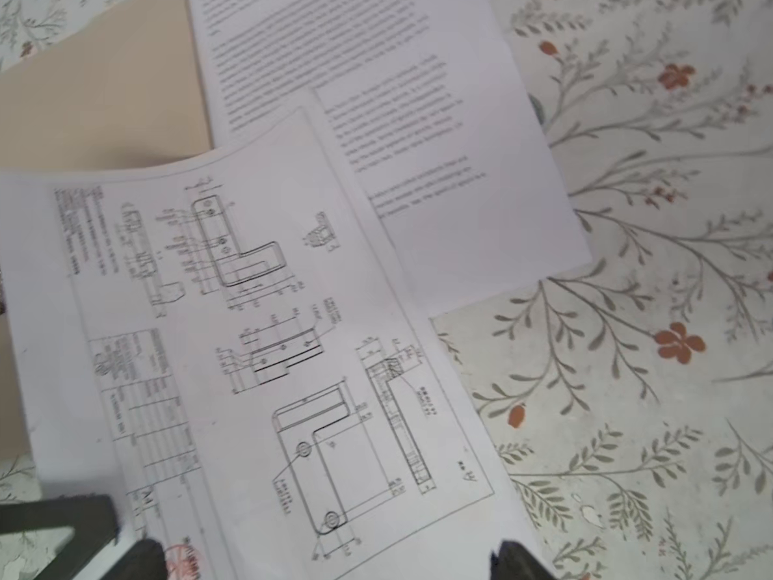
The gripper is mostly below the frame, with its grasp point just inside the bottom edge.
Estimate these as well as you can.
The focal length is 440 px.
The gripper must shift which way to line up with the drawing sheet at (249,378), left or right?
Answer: For the drawing sheet at (249,378), it's left.
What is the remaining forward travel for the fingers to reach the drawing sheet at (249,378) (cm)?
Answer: About 12.8 centimeters, forward only.
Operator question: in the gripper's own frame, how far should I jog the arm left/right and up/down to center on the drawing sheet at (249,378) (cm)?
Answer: It's 3.8 centimeters left and 4.0 centimeters down in the gripper's frame.
